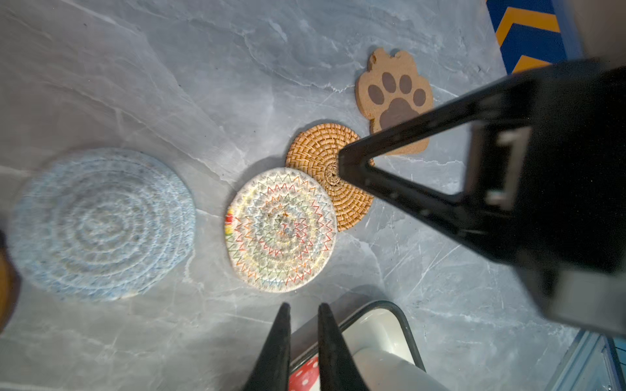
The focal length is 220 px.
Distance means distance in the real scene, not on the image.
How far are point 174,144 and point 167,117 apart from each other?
0.86 inches

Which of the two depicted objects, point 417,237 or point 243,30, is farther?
point 417,237

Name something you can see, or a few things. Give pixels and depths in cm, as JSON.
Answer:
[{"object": "grey woven round", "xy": [102, 223], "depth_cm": 15.8}]

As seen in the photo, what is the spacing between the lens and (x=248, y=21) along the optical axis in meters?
0.212

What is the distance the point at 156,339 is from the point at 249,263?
3.36 inches

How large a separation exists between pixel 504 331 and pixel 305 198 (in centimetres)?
37.7

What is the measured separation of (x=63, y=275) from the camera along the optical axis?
0.148 metres

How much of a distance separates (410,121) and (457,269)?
0.957ft

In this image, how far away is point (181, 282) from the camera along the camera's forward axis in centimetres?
18.0

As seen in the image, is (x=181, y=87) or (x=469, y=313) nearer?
(x=181, y=87)

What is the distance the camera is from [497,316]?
0.328m

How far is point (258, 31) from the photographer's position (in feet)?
0.704

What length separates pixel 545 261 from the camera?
0.065 metres

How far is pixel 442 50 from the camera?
0.314 metres

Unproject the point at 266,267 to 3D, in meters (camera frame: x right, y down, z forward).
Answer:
(-0.035, 0.064, 0.200)

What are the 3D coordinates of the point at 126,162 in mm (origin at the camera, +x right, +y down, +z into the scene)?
(-134, -21, 165)

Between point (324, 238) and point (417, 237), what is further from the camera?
point (417, 237)

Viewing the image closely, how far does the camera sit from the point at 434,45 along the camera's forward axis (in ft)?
1.009
